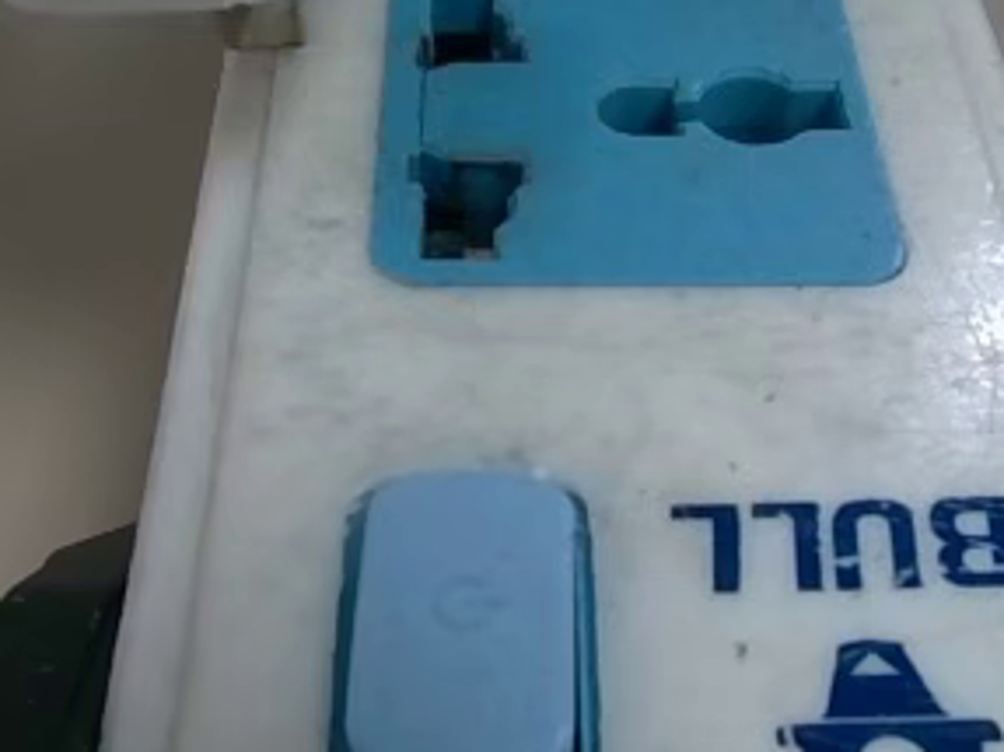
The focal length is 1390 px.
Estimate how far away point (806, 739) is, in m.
0.07
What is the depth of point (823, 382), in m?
0.08
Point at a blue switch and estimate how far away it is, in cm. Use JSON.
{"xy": [467, 655], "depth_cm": 6.4}
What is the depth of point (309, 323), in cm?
7.9
